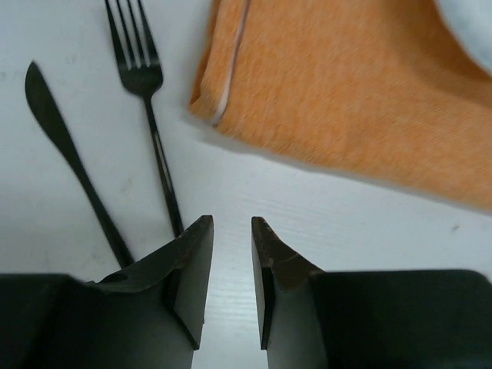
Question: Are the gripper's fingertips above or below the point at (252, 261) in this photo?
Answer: Above

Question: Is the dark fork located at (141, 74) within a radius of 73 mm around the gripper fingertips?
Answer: Nope

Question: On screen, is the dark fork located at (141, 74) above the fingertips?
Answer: Yep

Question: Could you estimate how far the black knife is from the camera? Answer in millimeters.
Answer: 178

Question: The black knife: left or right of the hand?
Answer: left

